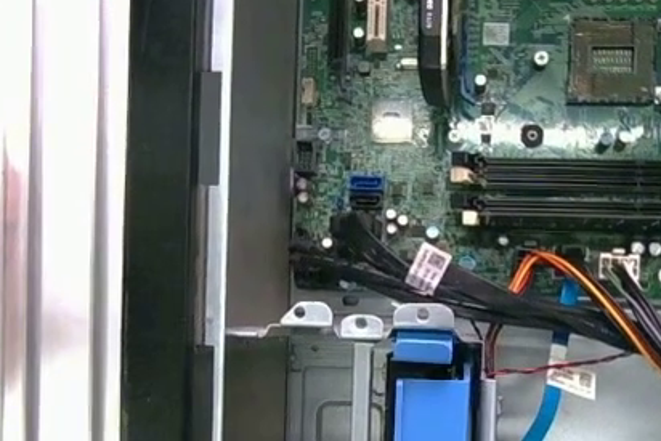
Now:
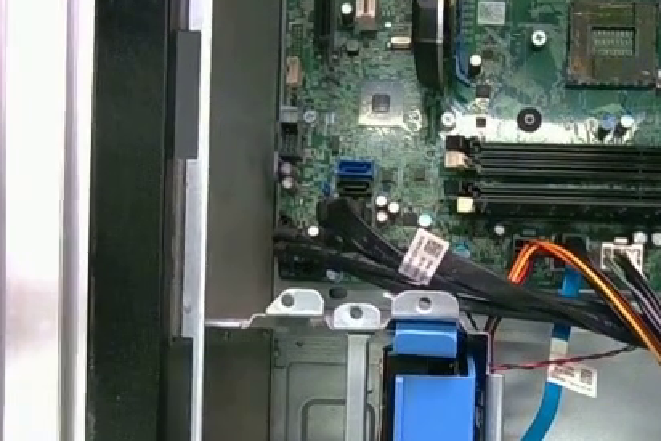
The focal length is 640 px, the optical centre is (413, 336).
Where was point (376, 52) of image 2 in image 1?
[386, 72]
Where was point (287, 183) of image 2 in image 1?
[303, 198]
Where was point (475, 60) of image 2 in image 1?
[480, 79]
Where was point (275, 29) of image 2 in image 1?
[291, 52]
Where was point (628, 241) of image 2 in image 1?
[625, 251]
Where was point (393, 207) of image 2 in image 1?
[402, 220]
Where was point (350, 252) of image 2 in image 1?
[361, 263]
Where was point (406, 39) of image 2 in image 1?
[414, 61]
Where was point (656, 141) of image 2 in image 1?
[654, 155]
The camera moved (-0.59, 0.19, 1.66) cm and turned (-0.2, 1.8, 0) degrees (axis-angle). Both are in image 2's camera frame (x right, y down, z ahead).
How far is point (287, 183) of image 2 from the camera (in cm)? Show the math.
In image 1: (303, 198)
Lens distortion: small
Without the rotation = (303, 198) rotated by (0.2, -1.8, 0) degrees = (282, 195)
Disparity in y = 195 - 183 = 12 px
Pixels from centre = 195 - 336 = -141 px
Depth = (focal length * move down - pixels from centre * move ahead) / disparity = (640 * 0.19 - (-141) * 1.66) / 12 = (121.6 - (-234.06)) / 12 = 355.66 / 12 = 29.6 cm
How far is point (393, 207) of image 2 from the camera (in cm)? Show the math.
In image 1: (402, 220)
Lens distortion: small
Without the rotation = (402, 220) rotated by (0.2, -1.8, 0) degrees = (382, 218)
Disparity in x = 382 - 393 = -11 px
Pixels from centre = 382 - 413 = -31 px
Depth = (focal length * move right - pixels from centre * move ahead) / disparity = (640 * (-0.59) - (-31) * 1.66) / (-11) = (-377.6 - (-51.46)) / (-11) = -326.14 / (-11) = 29.6 cm
